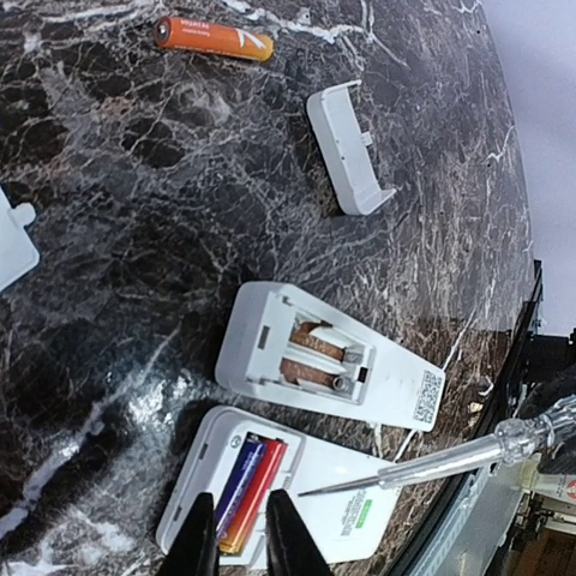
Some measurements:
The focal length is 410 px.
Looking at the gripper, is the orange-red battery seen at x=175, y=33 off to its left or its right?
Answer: Left
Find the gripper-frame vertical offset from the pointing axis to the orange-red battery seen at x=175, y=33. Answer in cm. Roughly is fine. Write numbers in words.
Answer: Up: eleven centimetres
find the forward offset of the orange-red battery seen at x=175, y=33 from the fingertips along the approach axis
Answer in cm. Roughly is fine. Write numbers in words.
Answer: Six centimetres
